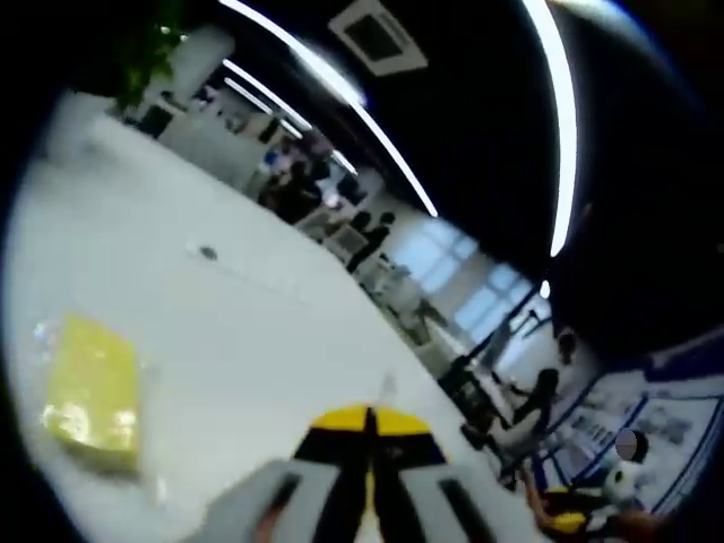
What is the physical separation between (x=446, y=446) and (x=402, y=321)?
13.202 feet

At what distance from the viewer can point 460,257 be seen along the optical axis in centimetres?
439.8

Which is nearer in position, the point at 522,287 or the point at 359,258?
the point at 359,258

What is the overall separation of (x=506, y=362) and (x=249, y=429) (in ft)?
13.262

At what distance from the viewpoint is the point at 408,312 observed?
4.391 m

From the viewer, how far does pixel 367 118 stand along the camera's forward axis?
3.114 m

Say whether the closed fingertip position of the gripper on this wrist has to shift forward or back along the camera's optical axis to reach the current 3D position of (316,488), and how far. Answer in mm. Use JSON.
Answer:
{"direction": "back", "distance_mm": 76}

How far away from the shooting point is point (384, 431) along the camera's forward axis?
0.271 ft

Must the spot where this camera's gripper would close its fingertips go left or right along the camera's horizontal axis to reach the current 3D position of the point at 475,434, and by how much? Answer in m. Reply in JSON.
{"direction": "right", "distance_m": 0.271}

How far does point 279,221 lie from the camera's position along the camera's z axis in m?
0.875

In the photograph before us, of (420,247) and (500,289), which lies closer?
(500,289)

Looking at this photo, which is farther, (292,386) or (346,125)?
(346,125)

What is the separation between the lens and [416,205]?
5162 mm

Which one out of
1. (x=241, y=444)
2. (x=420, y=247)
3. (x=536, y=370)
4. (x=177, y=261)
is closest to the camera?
(x=241, y=444)

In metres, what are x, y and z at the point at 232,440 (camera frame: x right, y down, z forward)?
(-0.115, 0.119, 0.144)

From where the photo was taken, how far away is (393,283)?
3.240 meters

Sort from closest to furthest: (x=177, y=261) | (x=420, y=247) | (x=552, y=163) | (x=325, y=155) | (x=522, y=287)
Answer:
(x=177, y=261)
(x=552, y=163)
(x=325, y=155)
(x=522, y=287)
(x=420, y=247)

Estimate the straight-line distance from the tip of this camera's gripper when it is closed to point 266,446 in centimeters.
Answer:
13.0

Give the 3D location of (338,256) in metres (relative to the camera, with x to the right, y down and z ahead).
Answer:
(-0.400, -0.483, 2.860)

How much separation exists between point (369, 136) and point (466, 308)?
397.2 cm

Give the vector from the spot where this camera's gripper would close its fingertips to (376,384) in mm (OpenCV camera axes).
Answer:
(11, 115, 301)

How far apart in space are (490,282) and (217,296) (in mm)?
4459

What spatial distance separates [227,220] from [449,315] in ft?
13.452

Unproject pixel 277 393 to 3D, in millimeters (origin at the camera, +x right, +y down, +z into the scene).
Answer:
(-104, 108, 233)

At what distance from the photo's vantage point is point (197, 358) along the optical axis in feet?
0.586

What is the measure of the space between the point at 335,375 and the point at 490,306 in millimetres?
4159

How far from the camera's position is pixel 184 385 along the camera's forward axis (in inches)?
5.74
